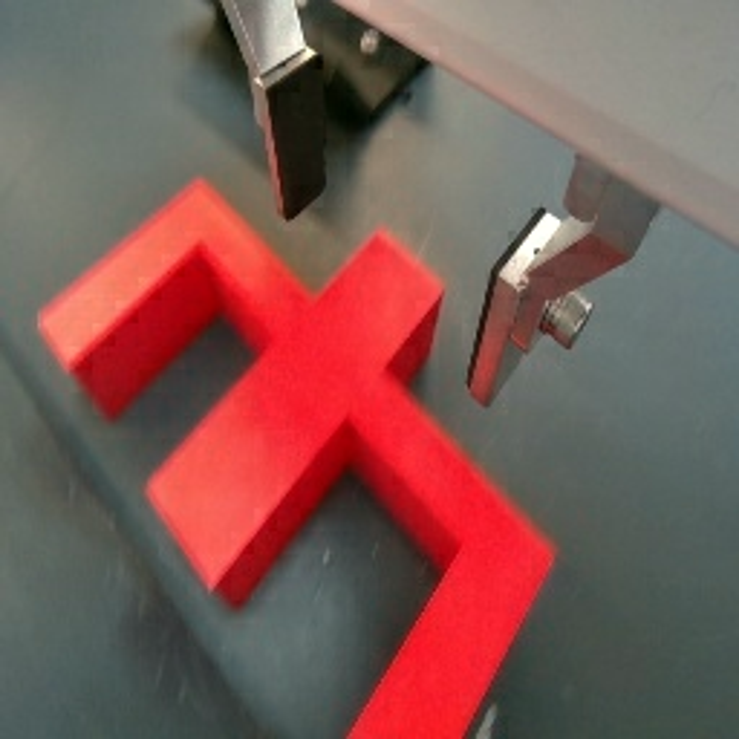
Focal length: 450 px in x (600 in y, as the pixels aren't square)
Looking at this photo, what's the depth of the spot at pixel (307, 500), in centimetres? 14.5 centimetres
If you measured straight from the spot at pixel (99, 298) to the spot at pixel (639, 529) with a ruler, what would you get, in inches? 7.6 inches
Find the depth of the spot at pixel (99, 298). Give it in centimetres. 15.0 centimetres
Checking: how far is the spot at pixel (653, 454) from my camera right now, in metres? 0.164 metres
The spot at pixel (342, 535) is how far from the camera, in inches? 6.0 inches
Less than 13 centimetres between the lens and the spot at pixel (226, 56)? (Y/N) N
